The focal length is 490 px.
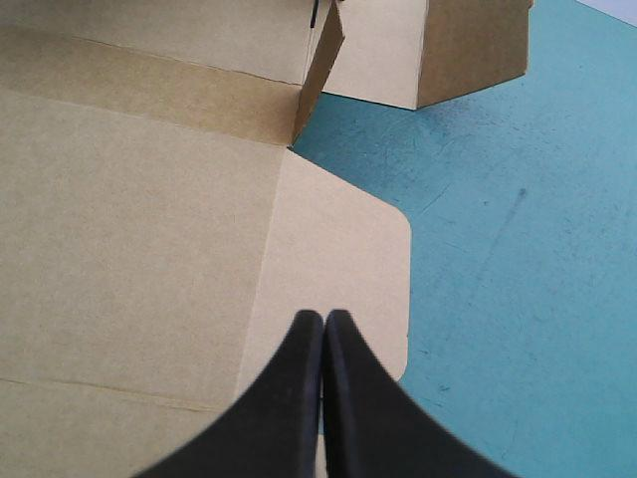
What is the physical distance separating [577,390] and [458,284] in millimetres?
95

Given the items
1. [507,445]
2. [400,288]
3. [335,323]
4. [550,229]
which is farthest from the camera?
[550,229]

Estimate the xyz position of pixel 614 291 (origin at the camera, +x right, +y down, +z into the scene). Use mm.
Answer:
(215, 54, 359)

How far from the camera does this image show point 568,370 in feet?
1.035

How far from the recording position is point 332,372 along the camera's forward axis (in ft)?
0.300

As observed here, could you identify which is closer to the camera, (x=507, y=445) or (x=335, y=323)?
(x=335, y=323)

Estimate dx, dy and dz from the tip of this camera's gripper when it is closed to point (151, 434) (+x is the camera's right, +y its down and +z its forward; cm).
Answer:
(-8.7, 8.1, 13.5)

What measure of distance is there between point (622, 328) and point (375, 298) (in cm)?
17.5

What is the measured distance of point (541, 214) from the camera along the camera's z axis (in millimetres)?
391

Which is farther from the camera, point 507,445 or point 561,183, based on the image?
point 561,183

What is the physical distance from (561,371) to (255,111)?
0.279m

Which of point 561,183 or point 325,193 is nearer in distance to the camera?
point 325,193

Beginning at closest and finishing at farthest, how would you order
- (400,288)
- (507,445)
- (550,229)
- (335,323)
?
(335,323)
(507,445)
(400,288)
(550,229)

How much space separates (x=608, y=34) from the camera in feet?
1.901

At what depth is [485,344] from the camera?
0.316m

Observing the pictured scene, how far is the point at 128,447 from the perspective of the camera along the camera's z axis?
252mm

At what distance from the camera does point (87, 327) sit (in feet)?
0.914

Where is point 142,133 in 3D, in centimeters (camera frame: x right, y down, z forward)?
(-12.3, -5.8, 34.8)

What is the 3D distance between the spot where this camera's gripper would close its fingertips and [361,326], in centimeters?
19.0

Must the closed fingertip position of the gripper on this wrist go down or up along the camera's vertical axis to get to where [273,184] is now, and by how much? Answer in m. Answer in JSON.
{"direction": "up", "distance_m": 0.055}

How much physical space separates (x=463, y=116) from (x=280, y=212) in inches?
8.18

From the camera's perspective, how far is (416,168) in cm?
39.6

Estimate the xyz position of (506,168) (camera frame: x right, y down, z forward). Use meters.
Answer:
(0.158, -0.040, 0.414)

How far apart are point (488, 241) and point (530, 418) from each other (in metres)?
0.124

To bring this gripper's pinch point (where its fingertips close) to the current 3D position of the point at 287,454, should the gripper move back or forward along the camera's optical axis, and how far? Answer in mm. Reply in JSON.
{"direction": "back", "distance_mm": 58}

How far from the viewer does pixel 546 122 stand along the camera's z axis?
0.460 m
